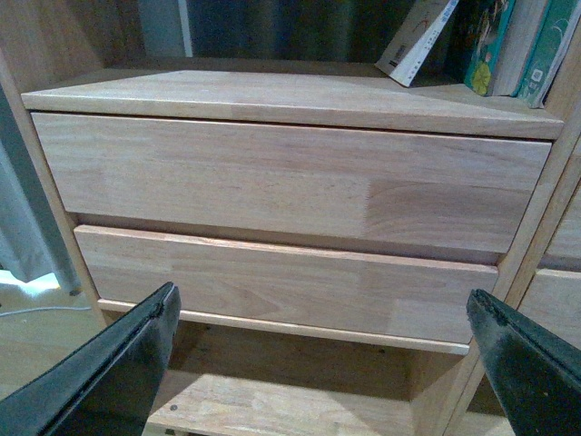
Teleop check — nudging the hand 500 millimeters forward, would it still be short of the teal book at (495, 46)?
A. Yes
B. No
B. No
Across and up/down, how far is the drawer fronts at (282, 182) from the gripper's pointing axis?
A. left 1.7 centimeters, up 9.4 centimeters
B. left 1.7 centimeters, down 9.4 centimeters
B. left 1.7 centimeters, down 9.4 centimeters
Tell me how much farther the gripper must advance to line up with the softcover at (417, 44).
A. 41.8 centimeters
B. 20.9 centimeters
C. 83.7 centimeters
A. 41.8 centimeters
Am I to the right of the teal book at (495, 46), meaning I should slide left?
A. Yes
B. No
B. No
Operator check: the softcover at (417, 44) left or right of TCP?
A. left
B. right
B. right
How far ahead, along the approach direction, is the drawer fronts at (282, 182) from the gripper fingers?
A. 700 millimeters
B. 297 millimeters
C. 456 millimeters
B. 297 millimeters
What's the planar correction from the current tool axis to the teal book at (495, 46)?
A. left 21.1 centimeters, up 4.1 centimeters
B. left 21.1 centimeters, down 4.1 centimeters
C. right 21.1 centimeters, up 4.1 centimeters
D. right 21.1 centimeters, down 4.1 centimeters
C. right 21.1 centimeters, up 4.1 centimeters
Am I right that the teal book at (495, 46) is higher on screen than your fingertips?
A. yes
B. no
A. yes
